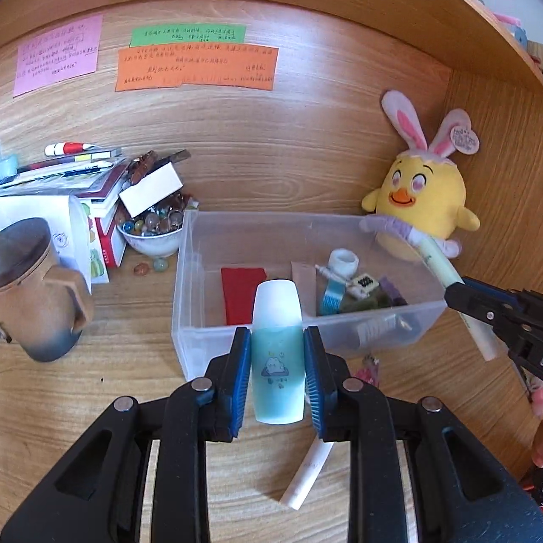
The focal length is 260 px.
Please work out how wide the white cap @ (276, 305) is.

2.3 centimetres

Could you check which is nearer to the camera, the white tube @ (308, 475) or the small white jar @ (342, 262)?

the white tube

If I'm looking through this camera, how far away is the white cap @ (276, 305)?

12.6 centimetres

